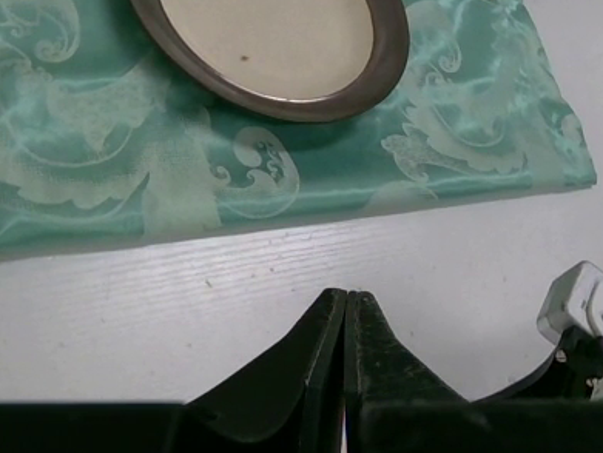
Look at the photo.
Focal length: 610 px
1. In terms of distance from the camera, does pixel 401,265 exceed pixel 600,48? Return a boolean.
False
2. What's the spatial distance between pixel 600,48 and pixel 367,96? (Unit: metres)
0.354 m.
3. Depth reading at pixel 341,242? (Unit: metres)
0.429 m.
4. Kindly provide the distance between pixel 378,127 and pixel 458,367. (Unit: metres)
0.195 m.
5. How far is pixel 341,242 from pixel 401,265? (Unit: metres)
0.050 m.
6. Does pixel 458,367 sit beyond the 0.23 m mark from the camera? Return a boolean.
True
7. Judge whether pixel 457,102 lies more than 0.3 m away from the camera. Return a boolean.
True
